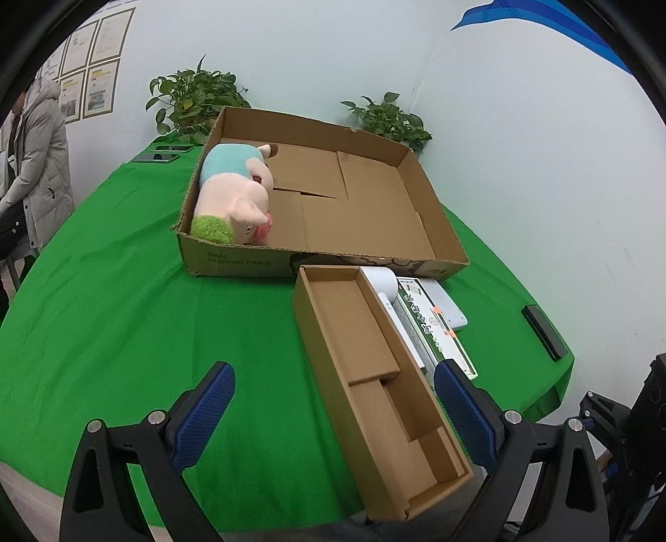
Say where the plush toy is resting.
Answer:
The plush toy is inside the larger open cardboard box, at its left end.
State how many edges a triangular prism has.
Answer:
A triangular prism has nine edges.
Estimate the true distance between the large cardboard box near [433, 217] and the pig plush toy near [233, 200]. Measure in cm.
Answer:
~39.9 centimetres
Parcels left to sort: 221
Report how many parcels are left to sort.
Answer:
221 parcels.
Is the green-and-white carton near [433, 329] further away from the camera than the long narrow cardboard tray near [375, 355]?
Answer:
Yep
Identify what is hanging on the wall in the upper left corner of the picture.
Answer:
Several framed documents are hanging on the wall there.
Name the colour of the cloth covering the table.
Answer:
Green.
